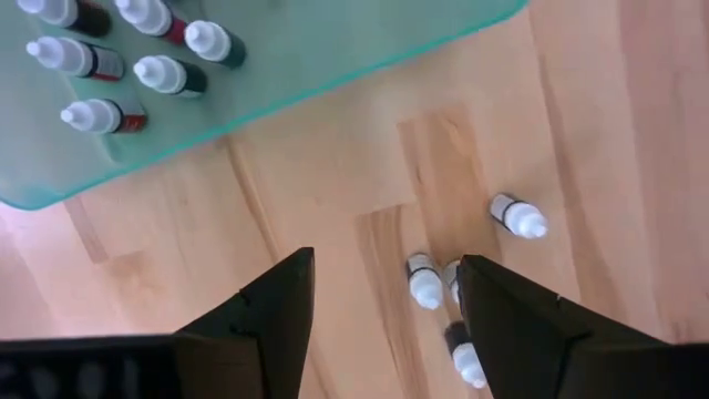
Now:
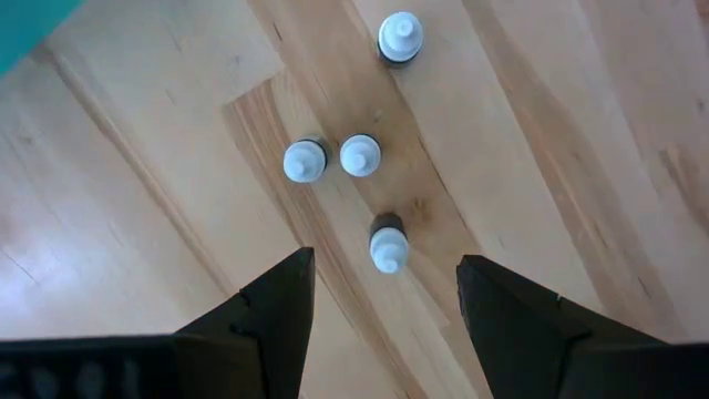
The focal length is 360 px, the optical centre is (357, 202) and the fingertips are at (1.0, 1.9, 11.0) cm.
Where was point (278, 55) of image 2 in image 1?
[413, 190]
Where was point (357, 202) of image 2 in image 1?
[440, 308]
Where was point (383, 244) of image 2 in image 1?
[469, 362]
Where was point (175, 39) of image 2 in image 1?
[336, 158]
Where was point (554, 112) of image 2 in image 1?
[606, 278]
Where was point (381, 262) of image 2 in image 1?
[468, 377]
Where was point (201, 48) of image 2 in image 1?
[354, 169]
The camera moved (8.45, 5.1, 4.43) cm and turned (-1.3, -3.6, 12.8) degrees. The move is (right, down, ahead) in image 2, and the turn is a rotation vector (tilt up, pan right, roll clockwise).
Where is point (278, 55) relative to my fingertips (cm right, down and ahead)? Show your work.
In image 1: (413, 190)
Lens distortion: small
Corrected for the turn = (413, 190) rotated by (1.3, 3.6, -12.8) degrees = (431, 167)
Disparity in x = 431 - 278 = 153 px
Pixels from centre = 431 - 357 = 74 px
Depth = (focal length × move right - pixels from centre × move ahead) / disparity = (360 × 8.45 - 74 × 4.43) / 153 = (3042 - 327.82) / 153 = 2714.18 / 153 = 17.7 cm
Right of the camera = (x - centre x) × depth / focal length = (278 - 357) × 17.7 / 360 = -3.9 cm
Down from the camera = (y - centre y) × depth / focal length = (55 - 202) × 17.7 / 360 = -7.2 cm
From the fingertips = (right, down, depth) - fingertips = (-3.9, -7.2, 17.7) - (1.0, 1.9, 11.0) = (-4.9, -9.1, 6.7) cm
Between the fingers? no
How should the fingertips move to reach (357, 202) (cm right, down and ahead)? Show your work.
In image 1: (440, 308)
Lens distortion: small
Corrected for the turn = (440, 308) rotated by (1.3, 3.6, -12.8) degrees = (484, 277)
Disparity in x = 484 - 357 = 127 px
Pixels from centre = 484 - 357 = 127 px
Depth = (focal length × move right - pixels from centre × move ahead) / disparity = (360 × 8.45 - 127 × 4.43) / 127 = (3042 - 562.61) / 127 = 2479.39 / 127 = 19.5 cm
Right of the camera = (x - centre x) × depth / focal length = (357 - 357) × 19.5 / 360 = 0.0 cm
Down from the camera = (y - centre y) × depth / focal length = (202 - 202) × 19.5 / 360 = 0.0 cm
From the fingertips = (right, down, depth) - fingertips = (0.0, 0.0, 19.5) - (1.0, 1.9, 11.0) = (-1.0, -1.9, 8.5) cm
Between the fingers? no
